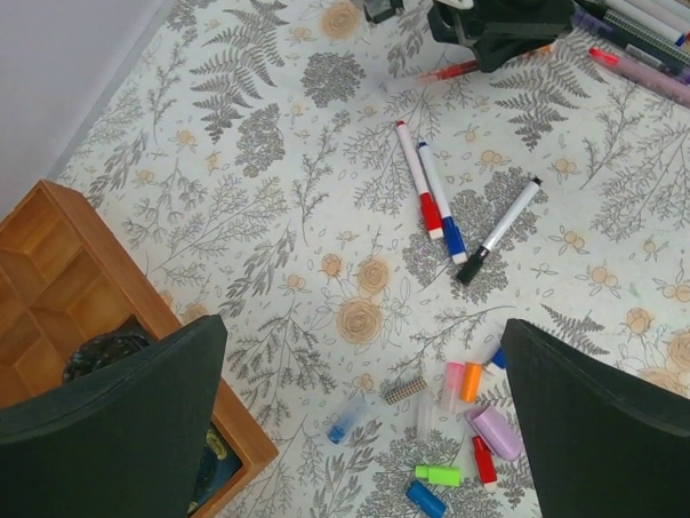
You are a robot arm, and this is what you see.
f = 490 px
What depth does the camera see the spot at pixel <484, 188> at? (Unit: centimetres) 41.0
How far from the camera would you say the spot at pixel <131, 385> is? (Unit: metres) 0.094
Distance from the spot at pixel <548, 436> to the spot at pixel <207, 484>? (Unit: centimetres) 33.4
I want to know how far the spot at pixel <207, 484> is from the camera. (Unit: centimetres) 37.6
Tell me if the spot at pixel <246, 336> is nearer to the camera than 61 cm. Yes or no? Yes
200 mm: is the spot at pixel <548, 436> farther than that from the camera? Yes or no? No
